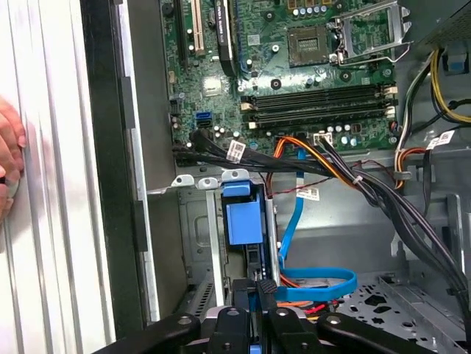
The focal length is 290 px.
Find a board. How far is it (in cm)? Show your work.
Position in the image: (200, 88)
Edge pixels: (168, 76), (393, 76)
Span in pixels = 393 - 168 = 225 px
Real span: about 24.6 cm
Distance from the camera = focal length * real span / span in pixels = 290 * 24.6 / 225 = 31.7 cm
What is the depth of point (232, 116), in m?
0.323
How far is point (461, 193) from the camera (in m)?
0.225
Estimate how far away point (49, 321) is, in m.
0.372
